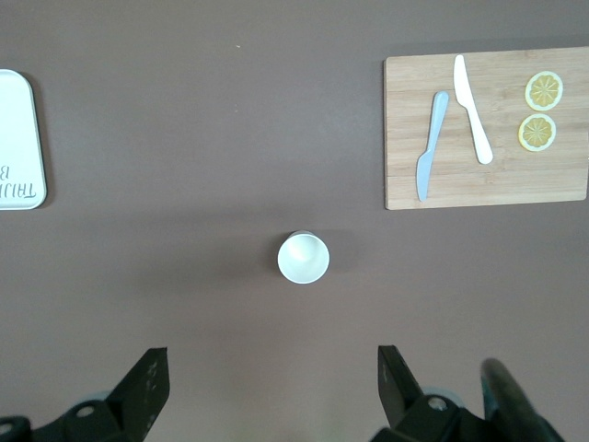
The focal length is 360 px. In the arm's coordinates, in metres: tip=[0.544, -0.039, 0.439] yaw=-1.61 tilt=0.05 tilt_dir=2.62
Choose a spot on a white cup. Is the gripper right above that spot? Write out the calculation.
White cup: at (304, 255)
Spot straight below the gripper: (293, 215)
Error right in the picture ≈ 0.017 m
Error up in the picture ≈ -0.063 m
Picture right, in the arm's axes = (cos(yaw), sin(yaw)) = (cos(-1.61), sin(-1.61)) = (-0.039, -0.999)
Picture up, in the arm's axes = (-sin(yaw), cos(yaw)) = (0.999, -0.039)
Move = error right × picture right + error up × picture up = 0.017 × (-0.039, -0.999) + (-0.063) × (0.999, -0.039) = (-0.064, -0.015) m
New position = tip + move = (0.544, -0.039) + (-0.064, -0.015) = (0.480, -0.054) m
Length of the move = √((-0.064)² + (-0.015)²) = 0.066 m
Lined up (within 0.02 m)? 0.066 ≥ 0.02, so no
